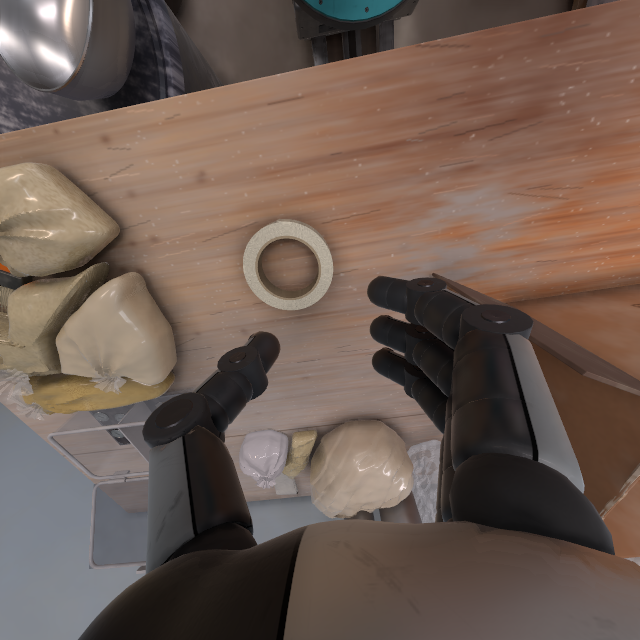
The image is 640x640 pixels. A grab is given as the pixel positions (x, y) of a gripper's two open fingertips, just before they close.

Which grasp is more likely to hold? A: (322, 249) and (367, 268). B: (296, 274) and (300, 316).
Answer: B

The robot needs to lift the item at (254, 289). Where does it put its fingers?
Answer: [[239, 246], [271, 258]]

